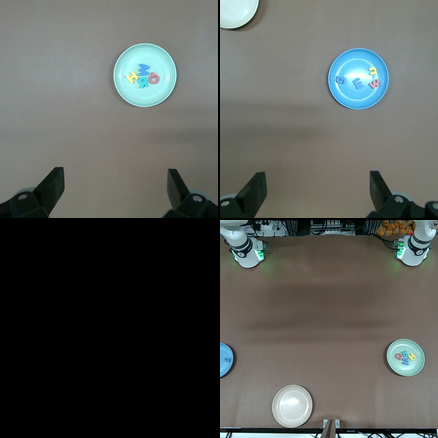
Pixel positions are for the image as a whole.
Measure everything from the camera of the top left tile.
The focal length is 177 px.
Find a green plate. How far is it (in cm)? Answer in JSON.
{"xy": [145, 98], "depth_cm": 58.8}
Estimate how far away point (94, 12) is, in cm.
56.4
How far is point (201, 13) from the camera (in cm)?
55.7
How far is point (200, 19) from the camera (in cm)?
55.9
